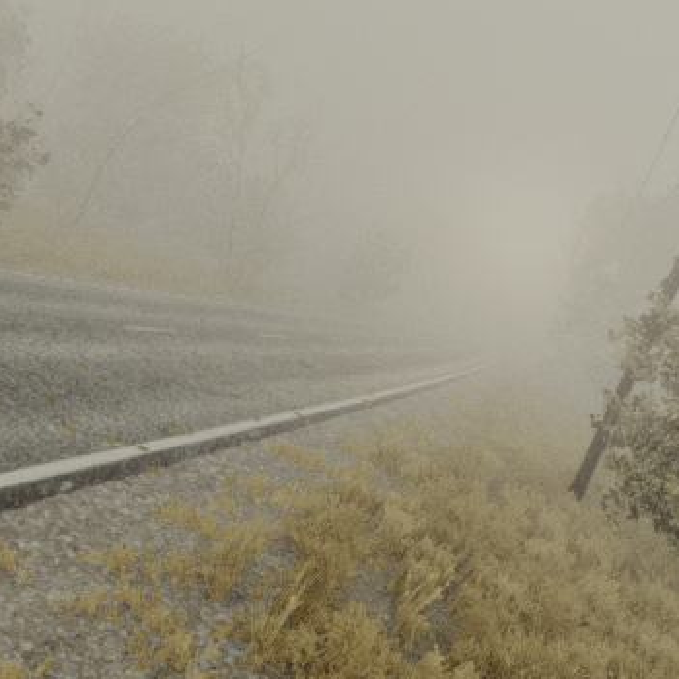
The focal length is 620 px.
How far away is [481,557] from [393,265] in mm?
34911

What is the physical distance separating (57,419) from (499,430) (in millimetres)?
8691

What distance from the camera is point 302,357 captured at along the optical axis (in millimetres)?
15613

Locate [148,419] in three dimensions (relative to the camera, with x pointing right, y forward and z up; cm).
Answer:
(-213, 782, -92)

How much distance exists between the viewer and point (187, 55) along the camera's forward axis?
82.4 feet

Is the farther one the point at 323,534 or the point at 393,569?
the point at 393,569

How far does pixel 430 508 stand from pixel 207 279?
1846cm

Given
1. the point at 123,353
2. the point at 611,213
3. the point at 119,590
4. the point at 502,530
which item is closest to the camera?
the point at 119,590

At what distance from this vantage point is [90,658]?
13.2ft

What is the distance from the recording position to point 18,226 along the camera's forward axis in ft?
68.9

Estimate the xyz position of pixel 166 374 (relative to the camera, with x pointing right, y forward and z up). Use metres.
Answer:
(-2.45, 9.85, -0.50)

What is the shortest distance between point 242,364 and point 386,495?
5299mm

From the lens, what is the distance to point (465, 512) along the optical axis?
7240 millimetres

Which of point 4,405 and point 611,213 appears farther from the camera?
point 611,213

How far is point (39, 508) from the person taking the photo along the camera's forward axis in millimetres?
5435

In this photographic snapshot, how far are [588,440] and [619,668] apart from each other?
14.4 m

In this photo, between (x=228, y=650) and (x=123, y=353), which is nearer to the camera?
(x=228, y=650)

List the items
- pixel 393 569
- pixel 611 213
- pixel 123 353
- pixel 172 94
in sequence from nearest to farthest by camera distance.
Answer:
1. pixel 393 569
2. pixel 123 353
3. pixel 172 94
4. pixel 611 213

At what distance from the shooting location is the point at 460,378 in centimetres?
2555

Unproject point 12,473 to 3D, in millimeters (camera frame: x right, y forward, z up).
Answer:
(-2544, 5596, -1068)
